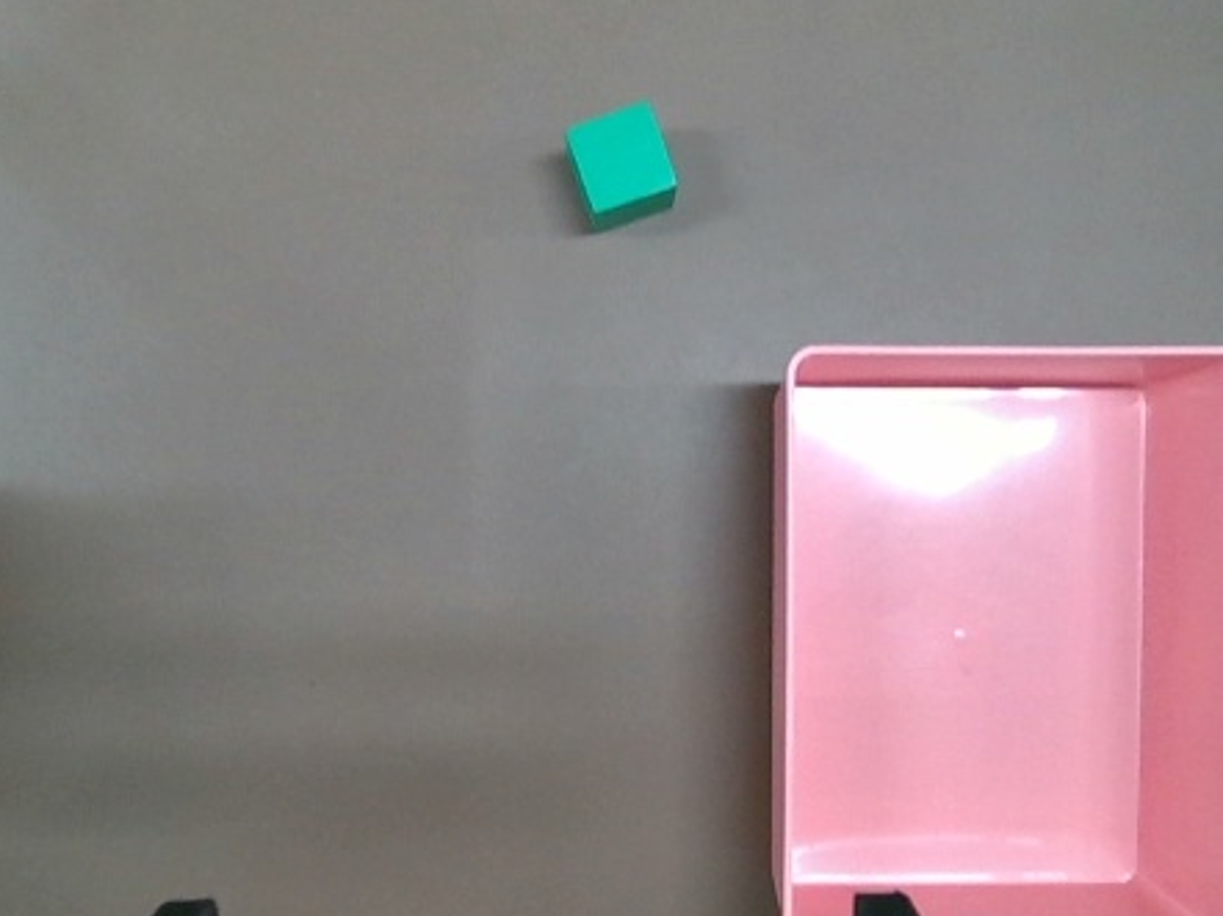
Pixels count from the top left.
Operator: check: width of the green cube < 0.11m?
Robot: Yes.
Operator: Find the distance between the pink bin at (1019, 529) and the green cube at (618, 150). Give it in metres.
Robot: 0.318m.
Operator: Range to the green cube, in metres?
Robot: 0.577m.
